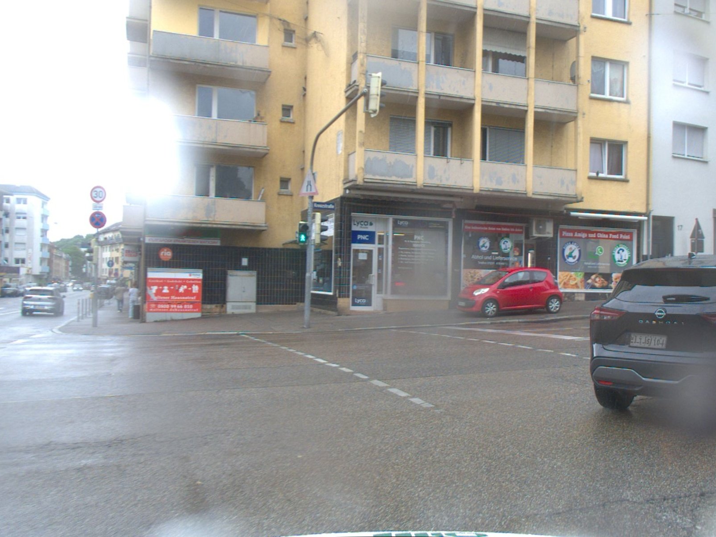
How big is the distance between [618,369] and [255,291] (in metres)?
23.3

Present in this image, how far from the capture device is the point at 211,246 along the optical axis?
2880 centimetres

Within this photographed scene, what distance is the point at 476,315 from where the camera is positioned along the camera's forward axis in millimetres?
23108

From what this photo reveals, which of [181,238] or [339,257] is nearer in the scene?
[339,257]

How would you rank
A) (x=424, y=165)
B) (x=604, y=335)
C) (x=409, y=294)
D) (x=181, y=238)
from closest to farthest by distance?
(x=604, y=335), (x=424, y=165), (x=409, y=294), (x=181, y=238)

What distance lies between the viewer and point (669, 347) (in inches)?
243

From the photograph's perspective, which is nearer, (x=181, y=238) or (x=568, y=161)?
(x=568, y=161)

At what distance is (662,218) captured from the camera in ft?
94.6

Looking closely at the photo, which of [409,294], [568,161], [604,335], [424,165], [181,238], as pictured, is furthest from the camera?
[181,238]

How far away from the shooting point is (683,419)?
674 centimetres

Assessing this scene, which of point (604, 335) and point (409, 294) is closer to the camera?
point (604, 335)

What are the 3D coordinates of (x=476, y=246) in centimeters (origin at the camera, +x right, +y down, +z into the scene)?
(525, -93, 3169)

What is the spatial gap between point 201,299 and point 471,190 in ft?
36.9

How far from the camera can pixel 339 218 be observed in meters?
24.3

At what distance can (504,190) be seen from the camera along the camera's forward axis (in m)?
24.5

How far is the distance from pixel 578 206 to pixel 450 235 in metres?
5.27

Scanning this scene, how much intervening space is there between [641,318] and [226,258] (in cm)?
2370

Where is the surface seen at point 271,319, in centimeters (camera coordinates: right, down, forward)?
(-280, 158, 2369)

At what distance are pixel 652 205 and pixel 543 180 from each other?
5.87 m

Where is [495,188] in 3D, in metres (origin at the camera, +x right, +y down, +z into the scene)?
(4.67, -2.61, 24.40)

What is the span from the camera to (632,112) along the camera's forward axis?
1088 inches

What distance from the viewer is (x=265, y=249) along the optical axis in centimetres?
2943

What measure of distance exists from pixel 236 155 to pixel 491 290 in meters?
12.1
